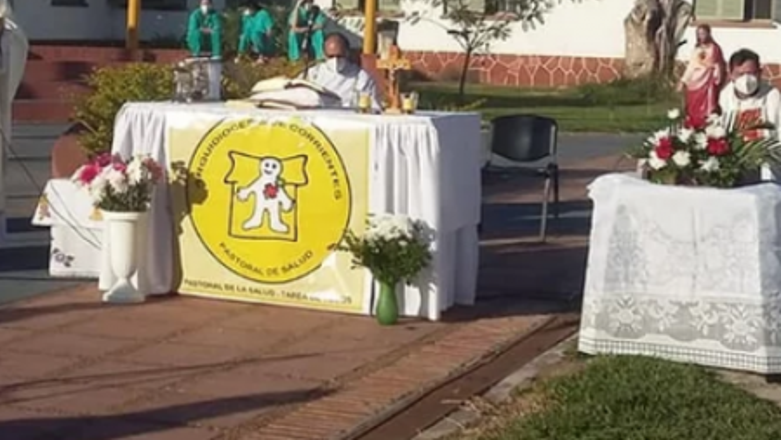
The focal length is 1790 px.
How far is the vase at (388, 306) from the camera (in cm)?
916.4
